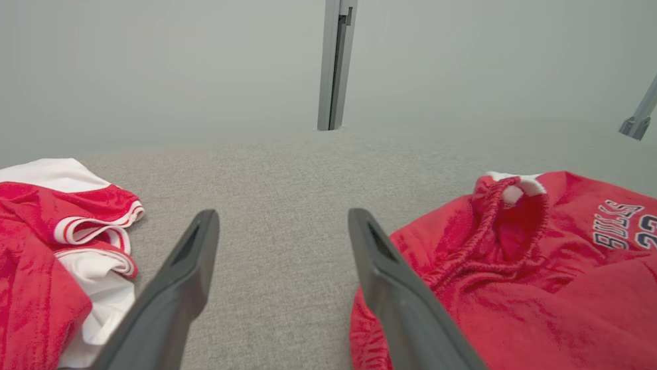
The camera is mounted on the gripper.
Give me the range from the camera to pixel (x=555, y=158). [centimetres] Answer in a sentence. The range from the camera to pixel (x=555, y=158) is 43.6 centimetres.
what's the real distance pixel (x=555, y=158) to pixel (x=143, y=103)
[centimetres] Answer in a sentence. Going straight from pixel (x=555, y=158) to pixel (x=143, y=103) covers 67.9 centimetres.
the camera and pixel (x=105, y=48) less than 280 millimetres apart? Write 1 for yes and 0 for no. 0
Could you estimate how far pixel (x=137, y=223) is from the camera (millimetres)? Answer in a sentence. Pixel (x=137, y=223) is at a depth of 264 millimetres.
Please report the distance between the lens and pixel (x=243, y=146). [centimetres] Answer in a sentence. Seen from the camera, pixel (x=243, y=146) lies at a depth of 40.7 centimetres.
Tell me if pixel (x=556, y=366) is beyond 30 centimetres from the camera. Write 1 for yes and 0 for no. 0
